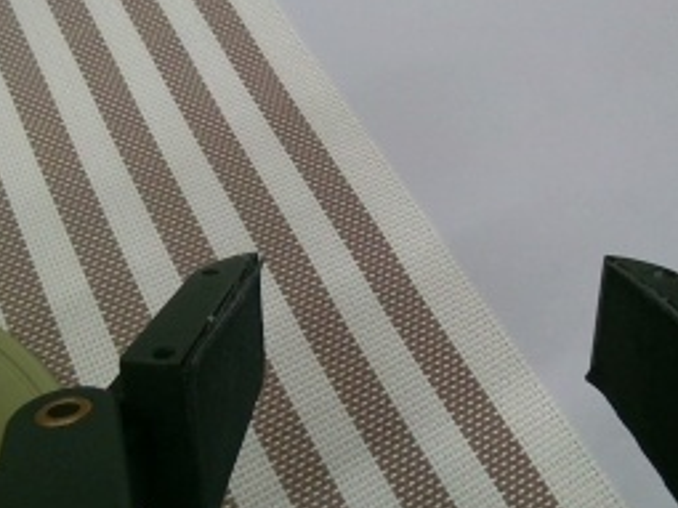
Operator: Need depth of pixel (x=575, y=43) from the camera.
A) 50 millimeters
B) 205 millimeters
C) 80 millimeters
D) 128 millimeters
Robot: B
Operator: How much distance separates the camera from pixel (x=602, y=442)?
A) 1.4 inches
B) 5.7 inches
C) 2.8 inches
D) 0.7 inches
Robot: B
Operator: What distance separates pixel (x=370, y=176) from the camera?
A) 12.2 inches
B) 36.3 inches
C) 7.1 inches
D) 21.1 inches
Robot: C
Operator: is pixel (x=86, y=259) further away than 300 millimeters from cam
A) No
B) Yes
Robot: A
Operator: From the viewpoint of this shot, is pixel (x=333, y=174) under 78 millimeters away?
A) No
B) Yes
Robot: A
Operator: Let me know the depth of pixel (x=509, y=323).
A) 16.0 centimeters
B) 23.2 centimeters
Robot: A
